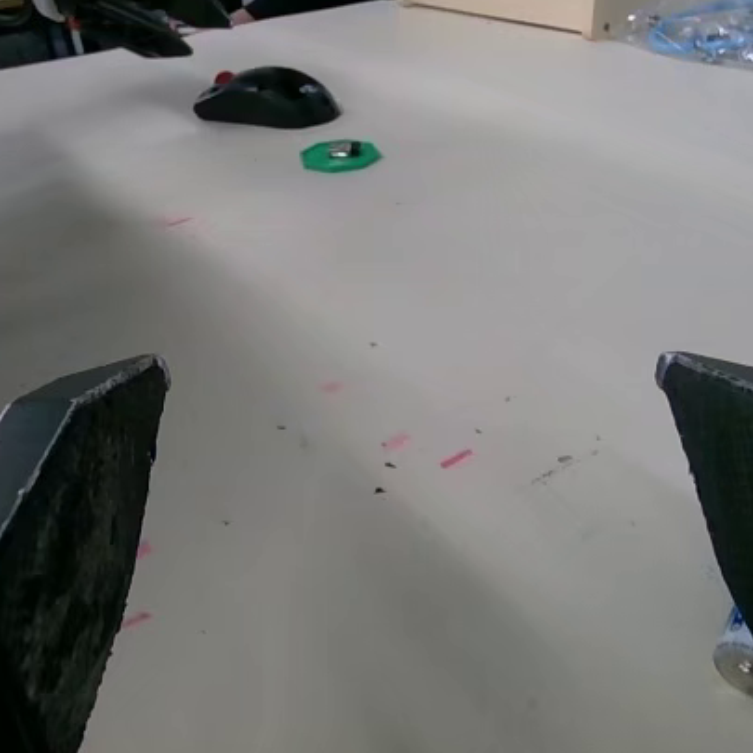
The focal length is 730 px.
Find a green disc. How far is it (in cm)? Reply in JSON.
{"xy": [346, 155], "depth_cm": 44.6}
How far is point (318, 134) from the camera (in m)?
0.502
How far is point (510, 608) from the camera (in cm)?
17.3
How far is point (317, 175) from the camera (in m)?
0.435
